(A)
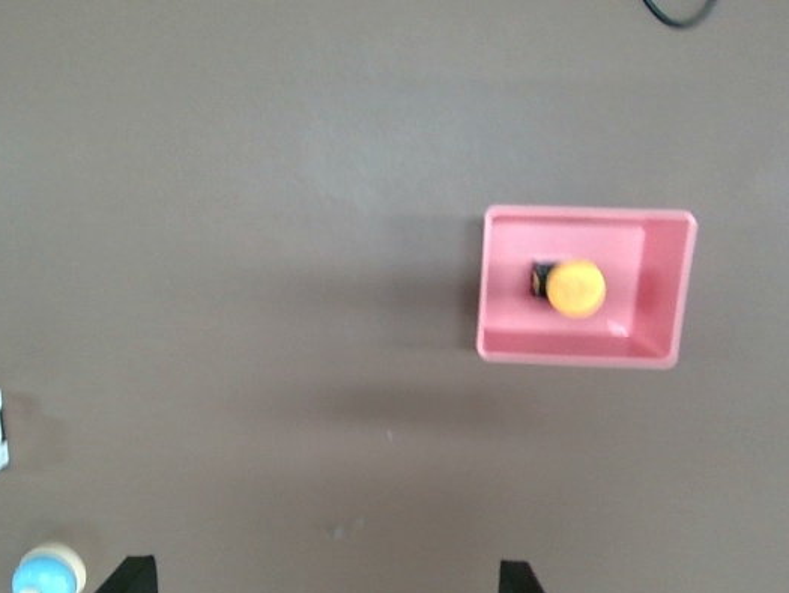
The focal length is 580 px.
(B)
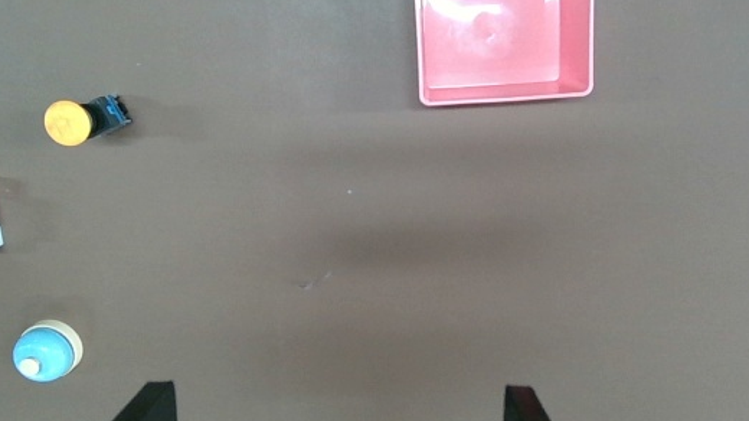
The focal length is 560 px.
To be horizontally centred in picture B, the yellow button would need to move right.
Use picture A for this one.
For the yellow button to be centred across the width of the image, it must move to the left.
